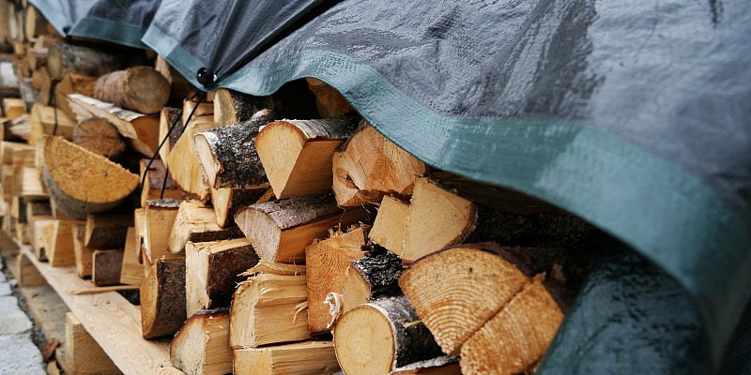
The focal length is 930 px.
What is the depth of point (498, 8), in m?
1.312
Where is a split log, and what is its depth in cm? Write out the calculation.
Position in the image: (463, 289)
Opposite edges: (417, 311), (523, 261)
Size in the image = √((523 - 417)² + (311 - 261)²) = 117 px
Physical size ≈ 14.6 cm
Depth = focal length · physical size / size in the image = 930 · 14.6 / 117 = 116.1 cm
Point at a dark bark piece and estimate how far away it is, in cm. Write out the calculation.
Position in the image: (90, 59)
Opposite edges: (47, 61), (145, 57)
Size in the image = √((145 - 47)² + (61 - 57)²) = 98 px
Physical size ≈ 23.9 cm
Depth = focal length · physical size / size in the image = 930 · 23.9 / 98 = 226.8 cm
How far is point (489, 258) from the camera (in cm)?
113.8
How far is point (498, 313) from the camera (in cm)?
112.6
